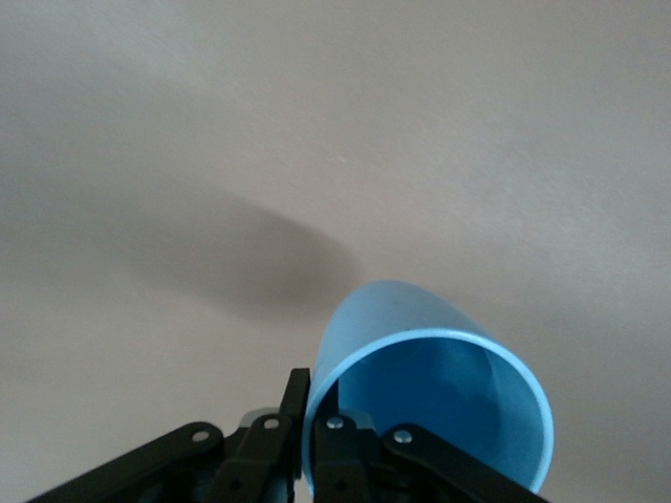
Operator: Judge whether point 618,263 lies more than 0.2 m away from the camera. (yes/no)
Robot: yes
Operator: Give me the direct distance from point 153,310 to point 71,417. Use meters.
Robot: 0.111 m
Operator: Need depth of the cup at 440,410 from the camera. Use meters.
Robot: 0.184 m
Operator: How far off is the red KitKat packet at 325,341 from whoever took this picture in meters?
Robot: I don't see a red KitKat packet.
